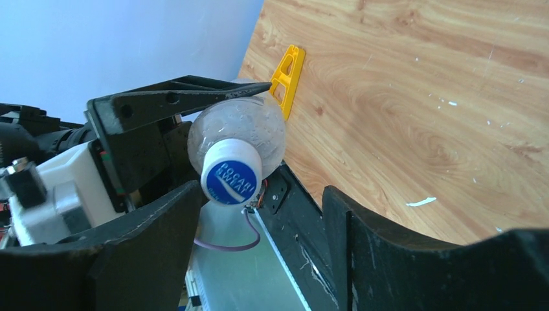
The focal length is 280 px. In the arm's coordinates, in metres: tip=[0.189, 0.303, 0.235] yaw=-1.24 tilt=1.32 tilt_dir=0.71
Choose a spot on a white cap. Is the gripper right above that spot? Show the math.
White cap: pixel (231, 170)
Going straight down, the gripper lands at: (260, 187)
Gap right in the image ≈ 0.010 m (measured parallel to the ground, though from here the point appears left of the landing spot)
Gap up in the image ≈ 0.005 m
Image right, in the arm's axes = (cos(yaw), sin(yaw)) = (cos(-1.24), sin(-1.24)) = (0.325, -0.946)
Image up, in the arm's axes = (-sin(yaw), cos(yaw)) = (0.946, 0.325)
Move = gap right * image right + gap up * image up = 0.010 * (0.325, -0.946) + 0.005 * (0.946, 0.325) = (0.008, -0.008) m
Goal = tip + move = (0.189, 0.303) + (0.008, -0.008) = (0.197, 0.295) m
Length of the move = sqrt(0.008^2 + (-0.008)^2) = 0.011 m
Lined up (within 0.02 m)? 0.011 < 0.02, so yes
